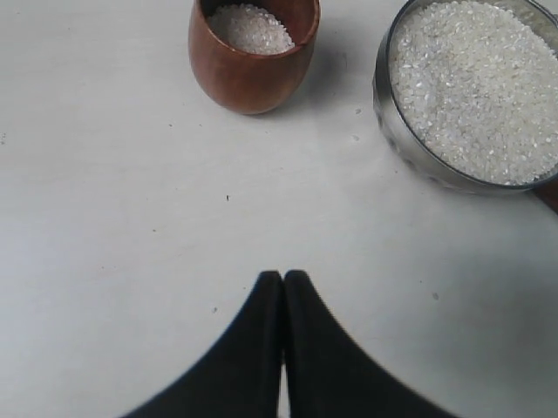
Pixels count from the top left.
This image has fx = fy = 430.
Input: Sighting down the gripper, is the little rice near column 254, row 26 within 40 millimetres of that line?
Output: no
Input: Relative to the gripper, where exactly is the cup near column 248, row 73: left/right, above/below, ahead/behind? No need to be exact. Don't use digits.
Output: left by eighteen millimetres, then up by forty-nine millimetres, then forward by one hundred thirty-nine millimetres
Input: The bowl near column 394, row 126, left or right of the fingertips, and how much? No need to be exact. Don't use digits.
Output: right by sixty-seven millimetres
Input: gripper pushed 360 millimetres where it points... still short of the bowl near column 394, row 126?
Output: no
